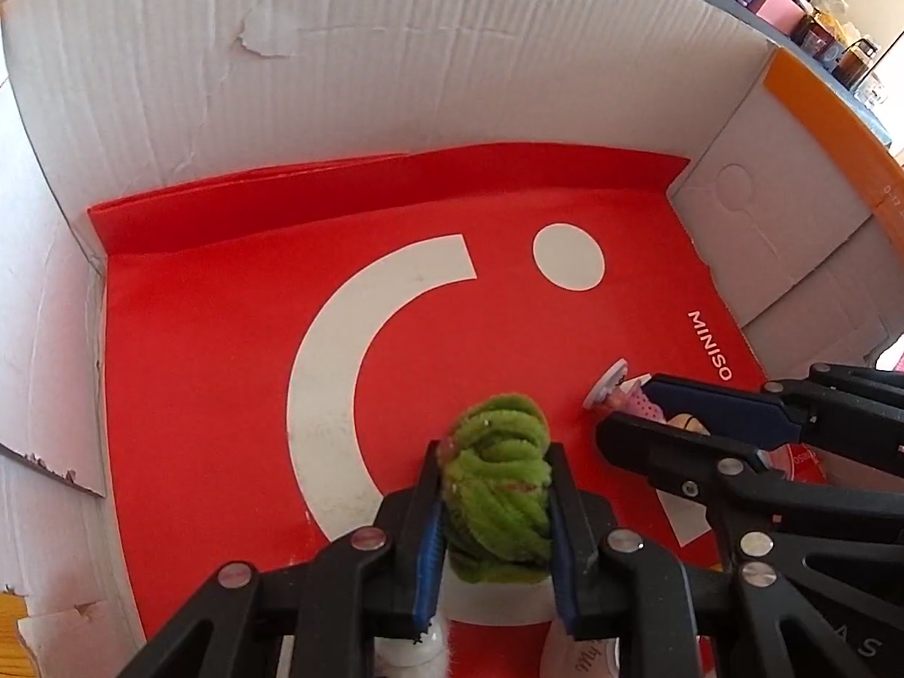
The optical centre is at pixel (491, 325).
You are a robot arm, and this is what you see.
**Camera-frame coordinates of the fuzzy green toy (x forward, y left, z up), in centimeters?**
(9.4, 0.0, -2.8)

